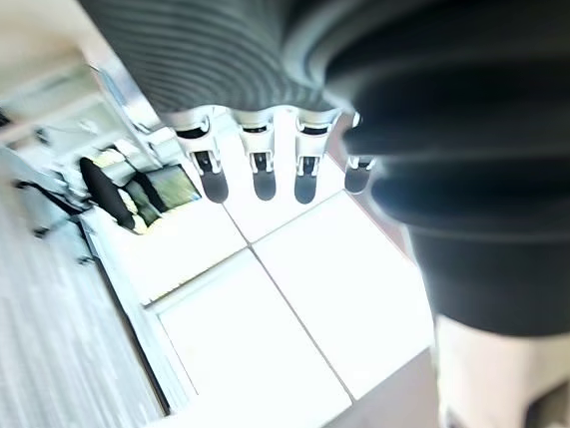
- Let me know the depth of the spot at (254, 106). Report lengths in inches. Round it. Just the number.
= 4
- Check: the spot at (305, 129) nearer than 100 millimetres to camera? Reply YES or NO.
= NO
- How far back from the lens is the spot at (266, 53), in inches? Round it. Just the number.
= 3
